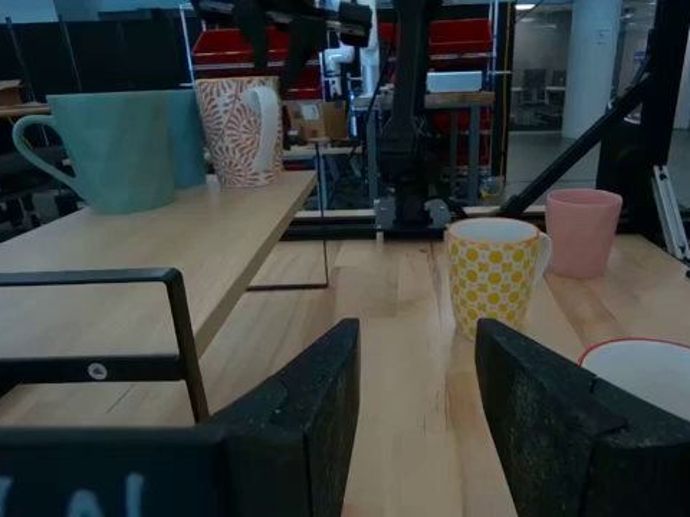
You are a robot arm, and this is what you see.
At what distance from the camera does point [433, 484] appear?
=> around 28.0 cm
What is the depth separation between point [332, 483] and point [598, 20], the farther of the two?
=> around 373.2 cm
Camera distance of point [279, 335]?
=> around 46.7 cm
Farther one, point [48, 58] or point [220, 260]?
=> point [48, 58]
Where along the depth axis is point [91, 359], counting from the camera?
=> around 19.7 cm
How distant is point [48, 58] from point [91, 359]?
=> around 483.0 cm
Not the pixel distance, the real one: how far is point [598, 20] from point [279, 335]?
=> around 454.6 cm
